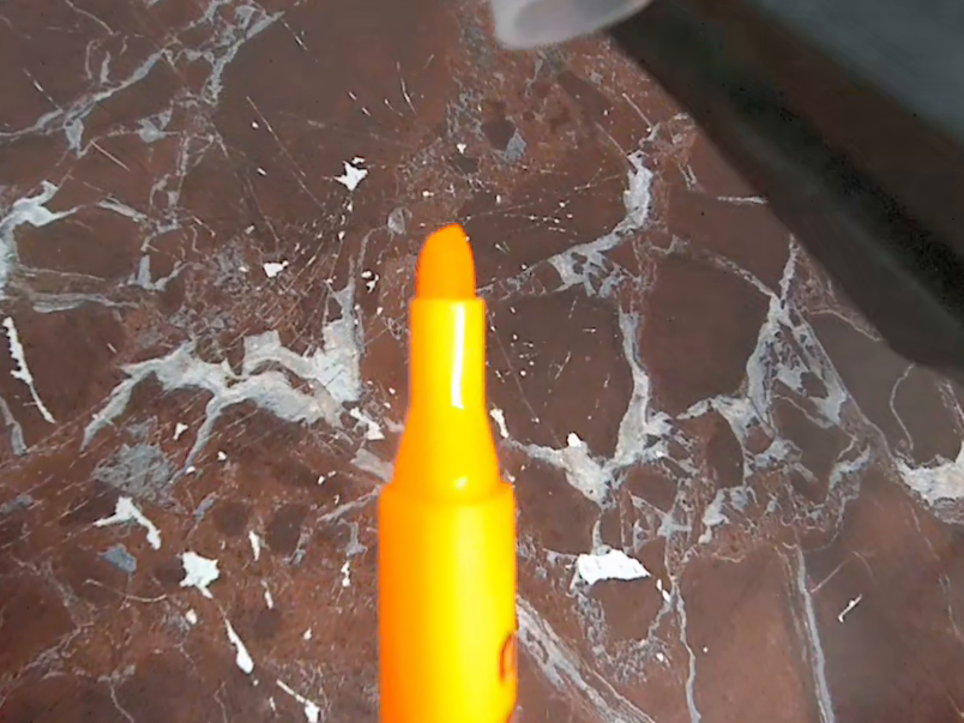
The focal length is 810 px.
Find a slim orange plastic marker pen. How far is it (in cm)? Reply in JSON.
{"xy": [445, 504], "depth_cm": 8.2}
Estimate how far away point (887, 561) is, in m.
0.323
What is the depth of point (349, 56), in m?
0.319
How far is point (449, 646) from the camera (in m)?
0.081
